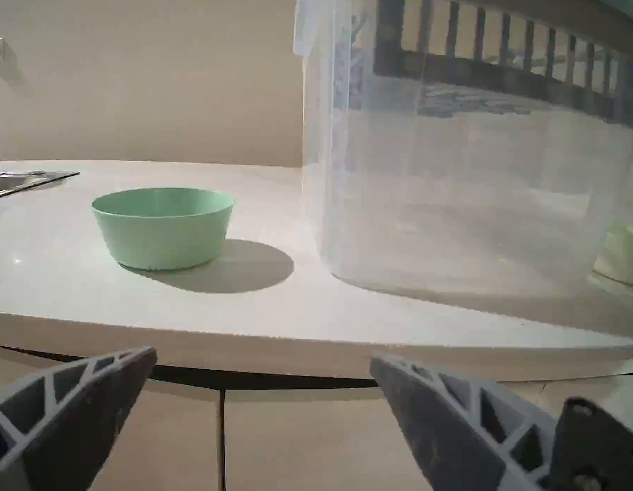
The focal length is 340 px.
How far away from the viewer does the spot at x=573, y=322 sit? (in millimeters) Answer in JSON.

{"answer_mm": 241}

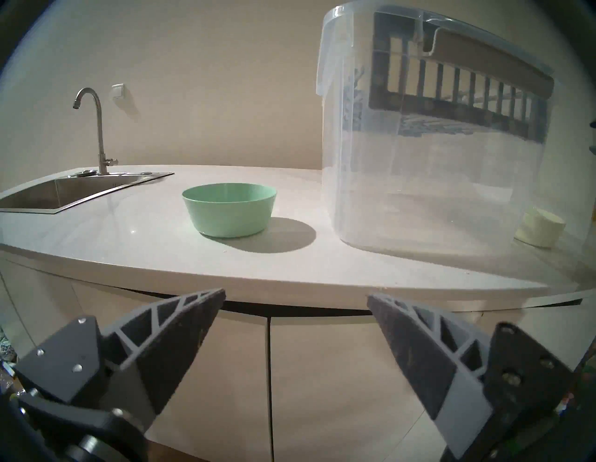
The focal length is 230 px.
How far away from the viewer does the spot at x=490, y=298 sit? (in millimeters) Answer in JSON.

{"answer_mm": 186}

